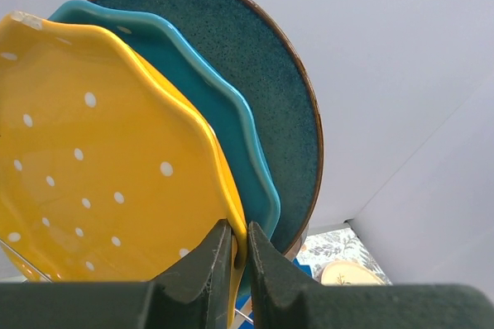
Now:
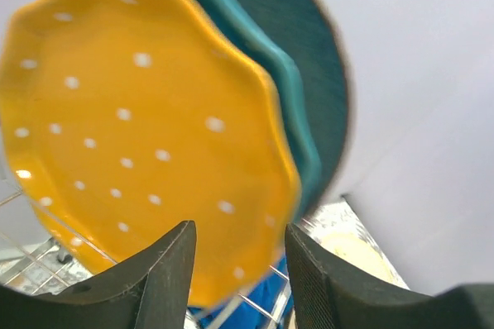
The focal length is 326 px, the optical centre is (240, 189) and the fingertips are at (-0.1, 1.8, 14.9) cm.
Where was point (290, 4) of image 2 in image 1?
[256, 39]
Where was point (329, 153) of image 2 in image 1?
[302, 189]
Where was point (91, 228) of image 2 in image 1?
[59, 265]
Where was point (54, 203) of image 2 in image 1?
[22, 239]
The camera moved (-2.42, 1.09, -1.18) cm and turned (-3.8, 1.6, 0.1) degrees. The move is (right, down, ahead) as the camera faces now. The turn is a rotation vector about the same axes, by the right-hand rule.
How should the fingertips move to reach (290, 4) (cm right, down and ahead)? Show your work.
Match in image 1: (256, 39)
Lens distortion: small
Corrected for the turn = (256, 39) rotated by (3.8, -1.6, -0.1) degrees = (247, 12)
Disparity in x = 247 - 290 = -43 px
Pixels from centre = 247 - 240 = 7 px
Depth = (focal length × move right - pixels from centre × move ahead) / disparity = (326 × (-2.42) - 7 × (-1.18)) / (-43) = (-788.92 - (-8.26)) / (-43) = -780.66 / (-43) = 18.2 cm
Right of the camera = (x - centre x) × depth / focal length = (290 - 240) × 18.2 / 326 = 2.8 cm
Down from the camera = (y - centre y) × depth / focal length = (4 - 189) × 18.2 / 326 = -10.3 cm
From the fingertips = (right, down, depth) - fingertips = (2.8, -10.3, 18.2) - (-0.1, 1.8, 14.9) = (2.9, -12.1, 3.3) cm
Between the fingers? no
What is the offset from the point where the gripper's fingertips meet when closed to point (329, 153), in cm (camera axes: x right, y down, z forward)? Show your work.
Match in image 1: (302, 189)
Lens distortion: small
Corrected for the turn = (302, 189) rotated by (3.8, -1.6, -0.1) degrees = (293, 167)
Disparity in x = 293 - 329 = -36 px
Pixels from centre = 293 - 240 = 53 px
Depth = (focal length × move right - pixels from centre × move ahead) / disparity = (326 × (-2.42) - 53 × (-1.18)) / (-36) = (-788.92 - (-62.54)) / (-36) = -726.38 / (-36) = 20.2 cm
Right of the camera = (x - centre x) × depth / focal length = (329 - 240) × 20.2 / 326 = 5.5 cm
Down from the camera = (y - centre y) × depth / focal length = (153 - 189) × 20.2 / 326 = -2.2 cm
From the fingertips = (right, down, depth) - fingertips = (5.5, -2.2, 20.2) - (-0.1, 1.8, 14.9) = (5.6, -4.0, 5.3) cm
Between the fingers? no
